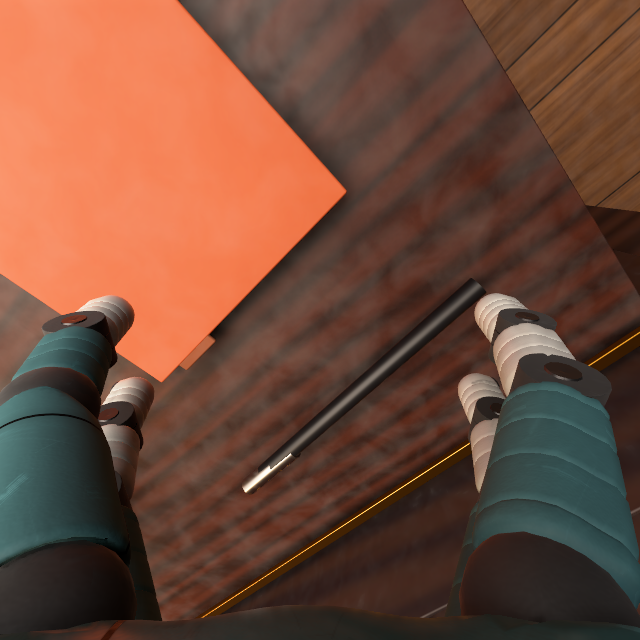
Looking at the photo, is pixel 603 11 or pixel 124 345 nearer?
pixel 124 345

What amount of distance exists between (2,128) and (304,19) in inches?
9.61

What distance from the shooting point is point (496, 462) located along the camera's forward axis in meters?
0.057

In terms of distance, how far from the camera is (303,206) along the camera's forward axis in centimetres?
27.9

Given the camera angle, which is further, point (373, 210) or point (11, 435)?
point (373, 210)

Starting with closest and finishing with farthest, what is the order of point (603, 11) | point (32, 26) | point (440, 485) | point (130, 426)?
point (130, 426)
point (32, 26)
point (440, 485)
point (603, 11)

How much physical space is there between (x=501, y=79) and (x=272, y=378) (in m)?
0.355

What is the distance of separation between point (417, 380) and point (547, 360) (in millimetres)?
324

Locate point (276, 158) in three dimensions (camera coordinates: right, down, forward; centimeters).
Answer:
(-3.5, -13.0, 26.3)

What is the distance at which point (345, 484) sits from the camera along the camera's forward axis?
0.461 metres

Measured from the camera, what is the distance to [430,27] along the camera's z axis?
25.3cm

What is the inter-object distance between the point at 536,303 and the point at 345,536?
41.7 cm

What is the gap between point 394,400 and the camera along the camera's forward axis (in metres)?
0.402

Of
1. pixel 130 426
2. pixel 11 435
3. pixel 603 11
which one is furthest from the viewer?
pixel 603 11

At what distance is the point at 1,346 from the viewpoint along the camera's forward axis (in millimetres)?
357

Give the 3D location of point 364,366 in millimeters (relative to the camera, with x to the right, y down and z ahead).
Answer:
(52, 54, 380)

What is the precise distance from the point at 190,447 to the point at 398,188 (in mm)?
394

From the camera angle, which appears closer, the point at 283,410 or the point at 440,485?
the point at 283,410

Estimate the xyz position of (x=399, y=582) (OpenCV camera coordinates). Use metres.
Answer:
(0.095, 0.312, 0.389)

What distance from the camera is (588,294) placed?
13.79 inches

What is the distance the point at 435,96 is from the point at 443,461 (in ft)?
1.333

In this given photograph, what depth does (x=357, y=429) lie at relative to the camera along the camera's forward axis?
1.377ft

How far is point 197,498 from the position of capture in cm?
46.5
